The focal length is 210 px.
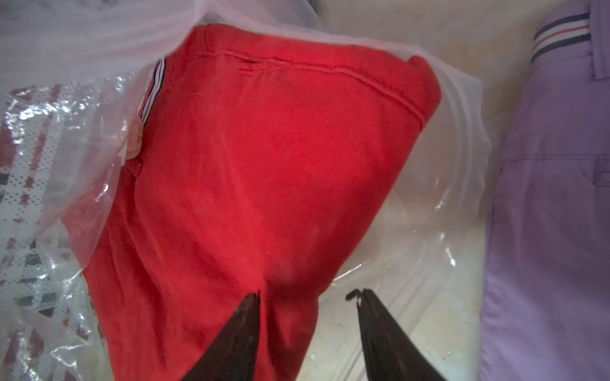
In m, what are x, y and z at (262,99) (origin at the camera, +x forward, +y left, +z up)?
(0.118, 0.024, 0.045)

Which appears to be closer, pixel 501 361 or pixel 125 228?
pixel 501 361

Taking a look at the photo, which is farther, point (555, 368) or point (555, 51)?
point (555, 51)

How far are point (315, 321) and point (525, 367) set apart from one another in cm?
12.7

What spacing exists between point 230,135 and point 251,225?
0.174 feet

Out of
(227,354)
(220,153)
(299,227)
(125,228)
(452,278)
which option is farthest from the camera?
(125,228)

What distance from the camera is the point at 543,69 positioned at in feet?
0.48

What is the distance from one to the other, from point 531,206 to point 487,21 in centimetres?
15.5

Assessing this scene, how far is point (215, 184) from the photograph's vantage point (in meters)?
0.14

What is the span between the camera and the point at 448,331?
16.0 cm

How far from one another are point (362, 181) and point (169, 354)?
16.1cm

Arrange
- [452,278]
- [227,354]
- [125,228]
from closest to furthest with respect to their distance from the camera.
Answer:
[227,354] → [452,278] → [125,228]

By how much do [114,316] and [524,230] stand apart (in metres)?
0.31

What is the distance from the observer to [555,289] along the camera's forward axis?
0.12 m

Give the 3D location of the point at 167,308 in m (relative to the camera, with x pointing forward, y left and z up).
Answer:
(0.149, 0.097, -0.079)

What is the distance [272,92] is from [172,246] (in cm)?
12.5

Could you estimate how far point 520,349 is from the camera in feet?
0.42

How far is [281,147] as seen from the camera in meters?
0.11

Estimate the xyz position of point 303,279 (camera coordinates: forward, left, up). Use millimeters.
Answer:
(102, 2, -41)

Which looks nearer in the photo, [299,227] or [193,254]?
[299,227]

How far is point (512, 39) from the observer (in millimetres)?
170

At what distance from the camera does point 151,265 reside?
166 mm

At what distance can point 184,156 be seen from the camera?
0.544ft
